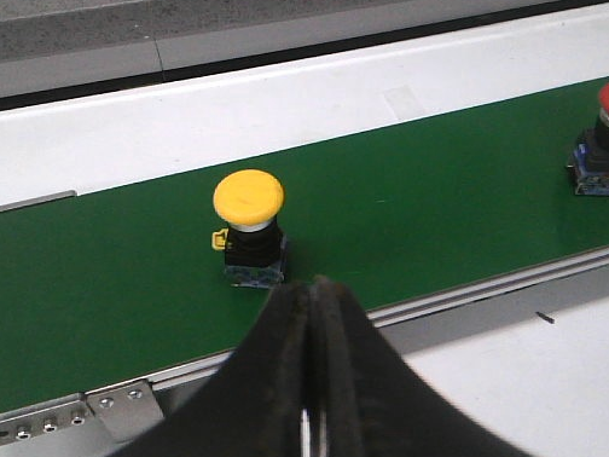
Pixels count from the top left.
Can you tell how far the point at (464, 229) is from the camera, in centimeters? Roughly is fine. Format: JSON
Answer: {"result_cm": 39}
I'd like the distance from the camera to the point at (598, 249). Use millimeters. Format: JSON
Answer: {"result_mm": 376}
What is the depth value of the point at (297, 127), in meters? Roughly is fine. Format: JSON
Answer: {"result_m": 0.56}
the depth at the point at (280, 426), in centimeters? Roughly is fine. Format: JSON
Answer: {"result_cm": 7}
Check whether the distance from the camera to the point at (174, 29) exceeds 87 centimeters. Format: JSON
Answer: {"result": false}
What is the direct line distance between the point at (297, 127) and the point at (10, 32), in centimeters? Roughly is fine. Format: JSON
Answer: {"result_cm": 27}
